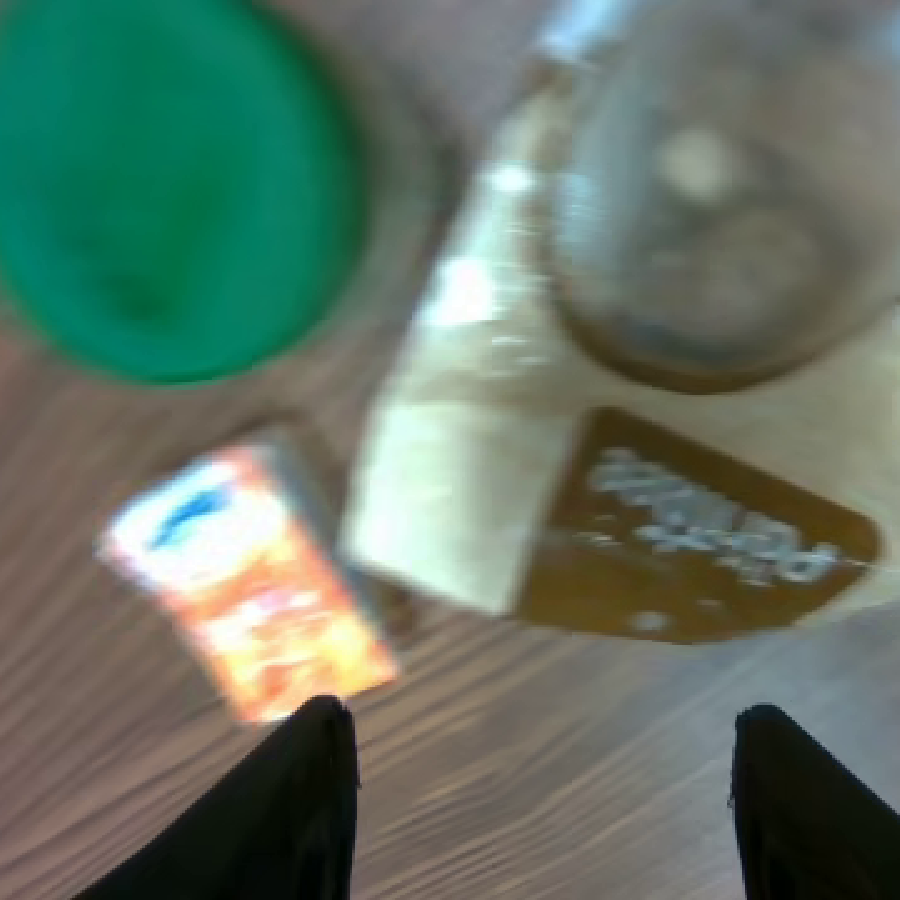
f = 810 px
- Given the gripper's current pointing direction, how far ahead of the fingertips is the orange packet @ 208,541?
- 105 mm.
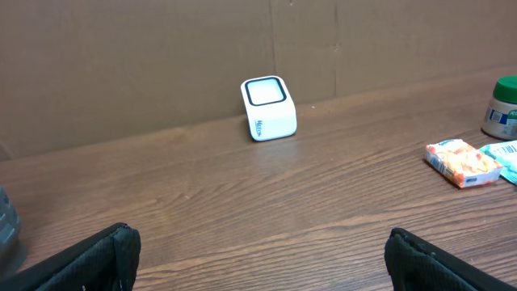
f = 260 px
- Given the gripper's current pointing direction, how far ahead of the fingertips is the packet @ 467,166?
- 215 mm.
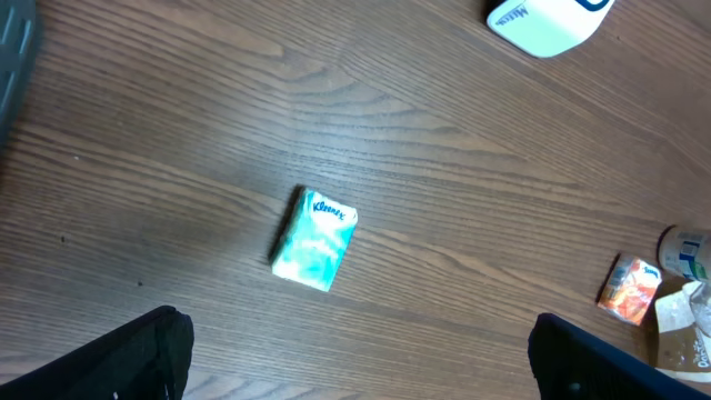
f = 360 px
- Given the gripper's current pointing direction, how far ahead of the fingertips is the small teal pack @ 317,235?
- 182 mm.
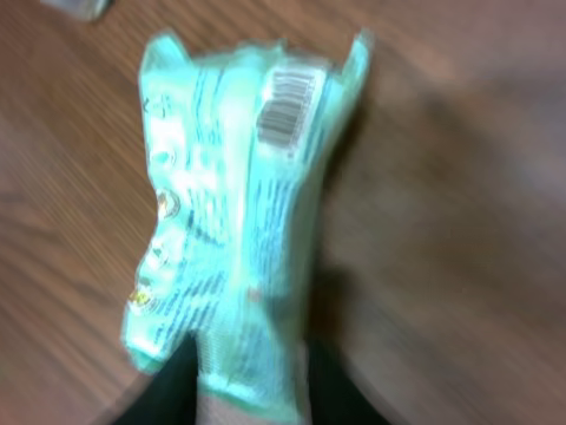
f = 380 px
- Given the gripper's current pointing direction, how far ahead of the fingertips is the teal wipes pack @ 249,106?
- 40 mm.
